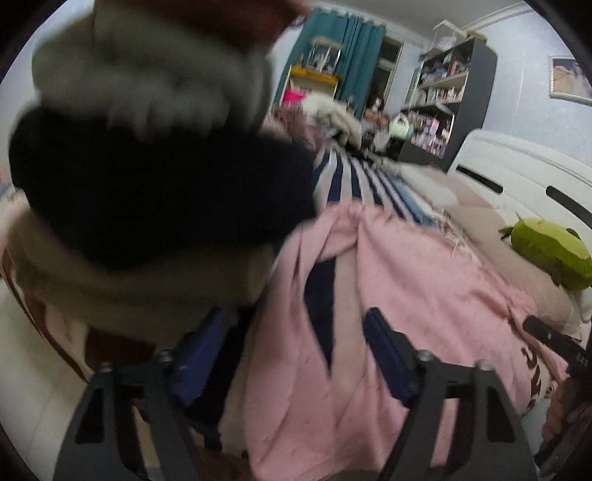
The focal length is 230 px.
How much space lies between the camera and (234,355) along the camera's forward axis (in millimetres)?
152

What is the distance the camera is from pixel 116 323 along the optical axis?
0.101m

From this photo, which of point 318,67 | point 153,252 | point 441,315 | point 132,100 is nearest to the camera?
point 132,100

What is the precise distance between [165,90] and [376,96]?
131.12 inches

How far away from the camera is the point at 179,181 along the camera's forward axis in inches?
3.44

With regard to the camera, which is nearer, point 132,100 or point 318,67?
point 132,100

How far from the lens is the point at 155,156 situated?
0.259ft

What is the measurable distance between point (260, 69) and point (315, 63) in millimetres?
3088

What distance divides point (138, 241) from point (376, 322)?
11.7 centimetres

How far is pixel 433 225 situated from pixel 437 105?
1.589m

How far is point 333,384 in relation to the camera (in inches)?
5.96

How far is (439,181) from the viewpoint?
1.029 metres

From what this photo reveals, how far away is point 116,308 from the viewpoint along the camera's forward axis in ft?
0.322

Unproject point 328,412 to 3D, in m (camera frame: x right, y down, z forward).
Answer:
(0.024, 0.121, 0.135)

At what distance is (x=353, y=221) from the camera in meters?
0.405

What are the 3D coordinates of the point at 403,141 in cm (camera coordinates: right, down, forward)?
(78.1, -77.9, 136.6)

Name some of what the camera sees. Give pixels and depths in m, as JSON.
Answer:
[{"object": "bed", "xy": [462, 207], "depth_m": 0.774}, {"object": "pink garment", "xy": [389, 281], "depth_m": 0.278}]

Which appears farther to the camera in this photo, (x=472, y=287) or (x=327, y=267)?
(x=472, y=287)
